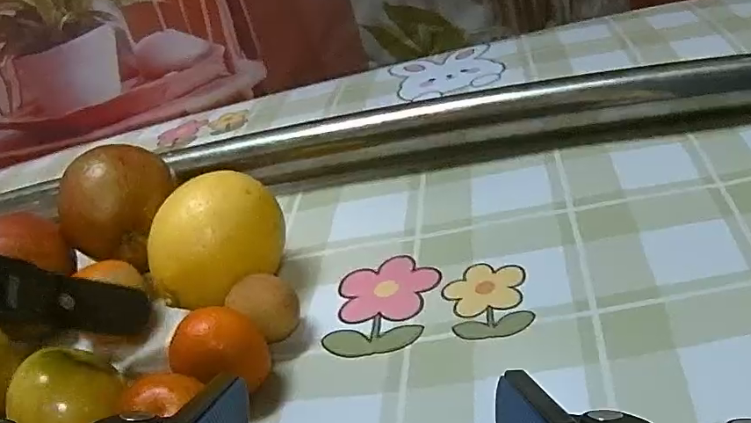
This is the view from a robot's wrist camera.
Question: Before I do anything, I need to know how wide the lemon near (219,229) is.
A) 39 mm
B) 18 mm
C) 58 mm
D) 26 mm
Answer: C)

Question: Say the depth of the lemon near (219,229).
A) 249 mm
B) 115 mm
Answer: A)

